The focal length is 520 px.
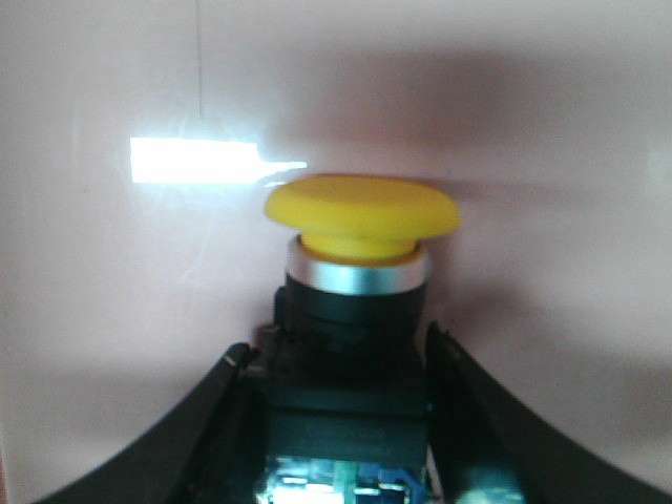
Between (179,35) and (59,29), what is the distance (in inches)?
1.07

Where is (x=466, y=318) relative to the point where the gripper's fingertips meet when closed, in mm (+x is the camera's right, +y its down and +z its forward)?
(30, -12, 12)

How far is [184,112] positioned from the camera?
12.1 centimetres

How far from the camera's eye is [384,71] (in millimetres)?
119

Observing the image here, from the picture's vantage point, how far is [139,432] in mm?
135

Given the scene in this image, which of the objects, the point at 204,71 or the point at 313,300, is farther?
the point at 204,71

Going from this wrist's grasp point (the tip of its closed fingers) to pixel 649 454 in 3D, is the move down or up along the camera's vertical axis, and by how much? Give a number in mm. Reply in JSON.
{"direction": "down", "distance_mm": 23}

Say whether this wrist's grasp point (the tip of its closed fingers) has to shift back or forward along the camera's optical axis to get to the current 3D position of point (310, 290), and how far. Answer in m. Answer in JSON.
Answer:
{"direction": "back", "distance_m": 0.018}

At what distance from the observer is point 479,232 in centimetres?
12.5

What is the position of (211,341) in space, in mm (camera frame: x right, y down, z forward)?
(-31, 26, 131)

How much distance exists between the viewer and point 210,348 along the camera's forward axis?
0.131 metres

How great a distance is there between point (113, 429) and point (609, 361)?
0.417ft

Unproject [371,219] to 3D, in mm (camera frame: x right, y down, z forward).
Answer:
(7, -4, 92)

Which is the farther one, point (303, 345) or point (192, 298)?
point (192, 298)

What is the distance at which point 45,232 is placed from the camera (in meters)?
0.126

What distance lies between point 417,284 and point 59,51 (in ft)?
0.315

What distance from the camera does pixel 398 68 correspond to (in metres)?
0.119

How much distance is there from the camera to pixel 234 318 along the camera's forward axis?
0.425ft

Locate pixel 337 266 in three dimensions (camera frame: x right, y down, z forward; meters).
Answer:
(0.001, 0.005, 0.095)

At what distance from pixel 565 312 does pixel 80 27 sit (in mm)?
132

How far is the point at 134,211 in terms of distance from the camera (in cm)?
12.5

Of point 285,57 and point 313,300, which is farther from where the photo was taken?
point 285,57

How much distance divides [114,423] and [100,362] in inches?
0.66

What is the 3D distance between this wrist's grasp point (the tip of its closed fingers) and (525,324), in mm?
48

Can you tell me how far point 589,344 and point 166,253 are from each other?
0.107m
